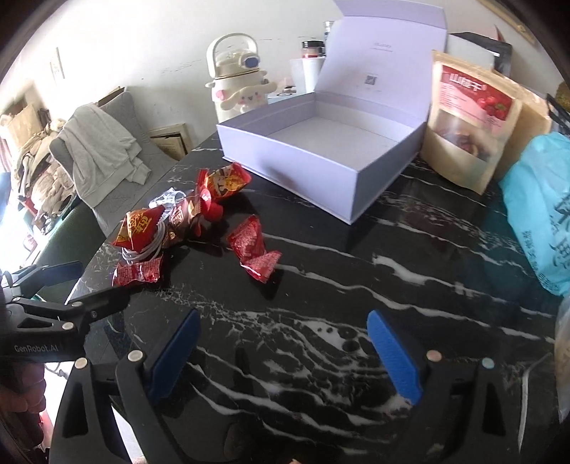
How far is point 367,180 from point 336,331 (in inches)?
5.20

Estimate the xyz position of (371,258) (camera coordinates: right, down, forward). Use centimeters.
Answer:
(7.5, 2.2, 17.9)

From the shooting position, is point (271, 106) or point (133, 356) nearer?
point (133, 356)

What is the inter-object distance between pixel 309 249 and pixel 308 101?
0.327m

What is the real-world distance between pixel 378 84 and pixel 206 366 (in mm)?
442

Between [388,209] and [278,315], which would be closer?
[278,315]

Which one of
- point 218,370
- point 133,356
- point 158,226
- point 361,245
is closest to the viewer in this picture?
point 133,356

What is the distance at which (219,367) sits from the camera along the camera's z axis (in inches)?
5.10

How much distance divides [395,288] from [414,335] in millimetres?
42

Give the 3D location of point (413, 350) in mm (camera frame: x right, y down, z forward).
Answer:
(50, 45, 65)

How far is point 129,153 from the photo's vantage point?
69.8cm

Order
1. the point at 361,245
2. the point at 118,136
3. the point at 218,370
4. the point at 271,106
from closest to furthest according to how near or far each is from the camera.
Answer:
the point at 218,370
the point at 361,245
the point at 271,106
the point at 118,136

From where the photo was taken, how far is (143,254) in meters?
0.194

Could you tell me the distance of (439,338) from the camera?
0.404ft

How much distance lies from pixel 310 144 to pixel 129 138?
2.726ft

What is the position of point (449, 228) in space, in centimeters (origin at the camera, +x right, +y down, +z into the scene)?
(18.1, -0.7, 19.2)

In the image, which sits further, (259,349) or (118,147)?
(118,147)

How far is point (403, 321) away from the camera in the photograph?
138mm

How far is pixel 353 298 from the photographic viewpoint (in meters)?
0.157

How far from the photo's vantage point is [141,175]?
75.4 centimetres

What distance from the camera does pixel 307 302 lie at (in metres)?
0.159

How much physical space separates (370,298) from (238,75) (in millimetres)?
359

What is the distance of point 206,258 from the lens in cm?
19.6
